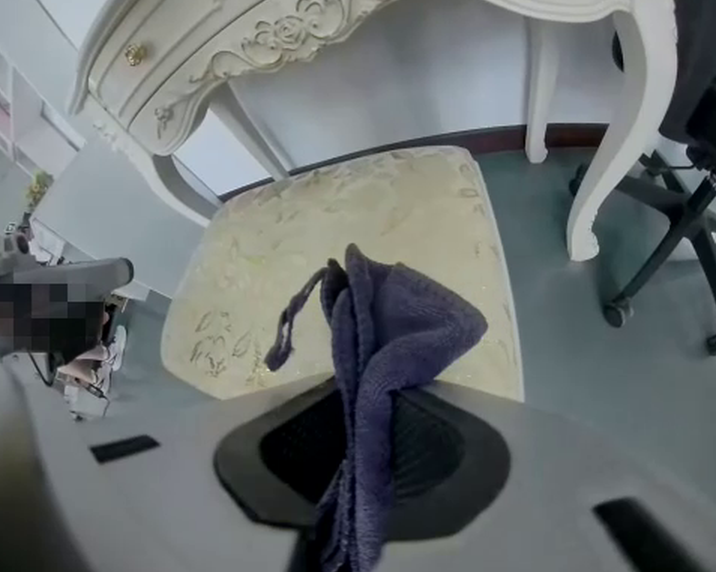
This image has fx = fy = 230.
I want to know how far point (186, 334) is from the camera. Reply in plain English. Point (186, 334) appears at a camera distance of 19.8 centimeters.
Determine the distance from point (403, 54) to point (285, 140). Reply in plain English. The direct distance between point (403, 54) and point (285, 140) works out to 52.2 centimeters.
Along the viewing direction, how far away is point (320, 92)? Reply in plain English. The distance between the lens and point (320, 92) is 56.2 centimeters.
Depth of point (403, 54) from the viewer? Reply in plain English. The distance from the camera to point (403, 54) is 42.8 centimeters.
Which one is more distant from the lens: point (547, 126) or point (544, 383)? Reply in plain English. Checking point (547, 126) against point (544, 383), the farther from the camera turns out to be point (547, 126).
